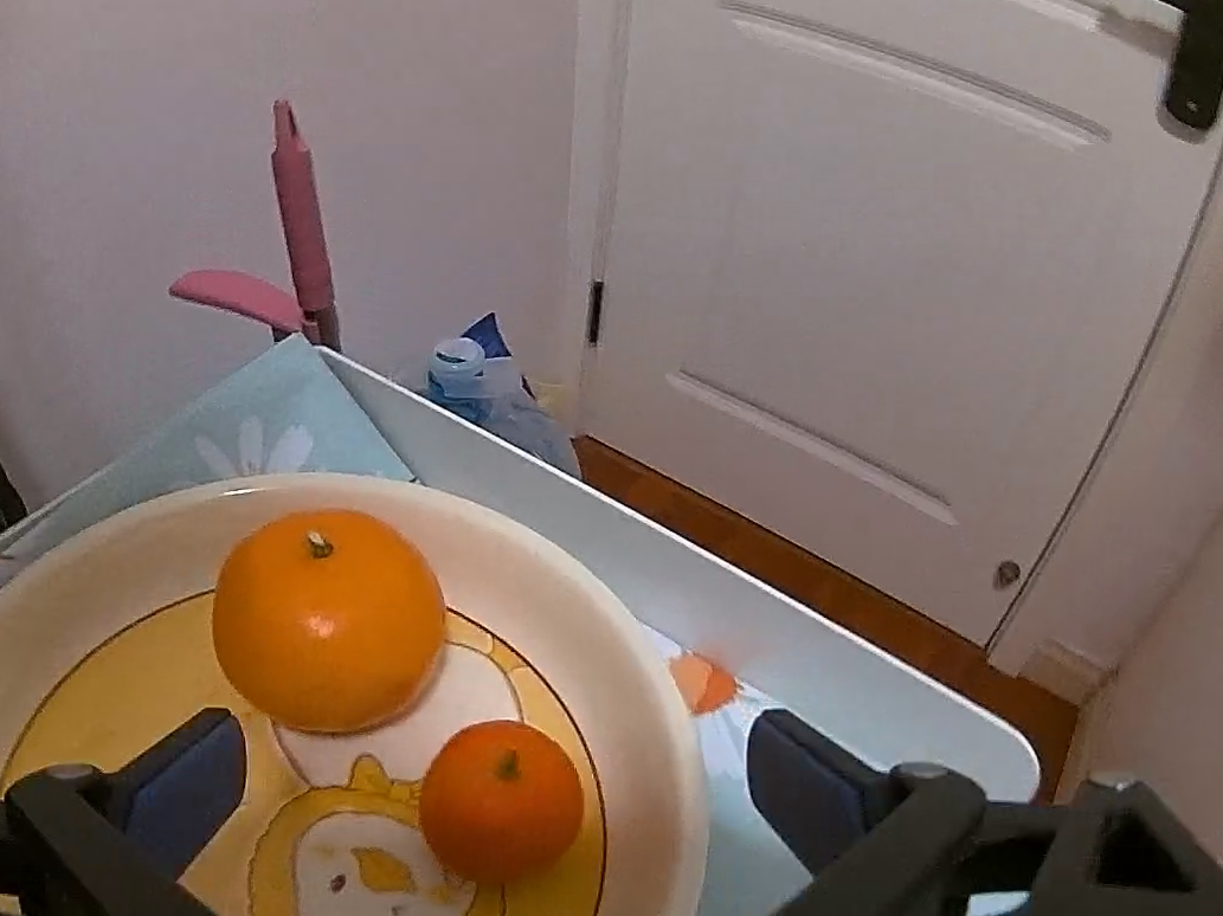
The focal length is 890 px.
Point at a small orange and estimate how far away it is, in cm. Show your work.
Location: (503, 800)
Edge pixels: (423, 830), (578, 774)
Apparent size = sqrt((578 - 423)**2 + (830 - 774)**2) = 165 px
True size ~ 3.8 cm
Distance = focal length * true size / apparent size = 890 * 3.8 / 165 = 20.5 cm
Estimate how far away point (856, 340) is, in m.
1.076
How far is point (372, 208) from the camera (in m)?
0.955
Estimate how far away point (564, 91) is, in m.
1.108
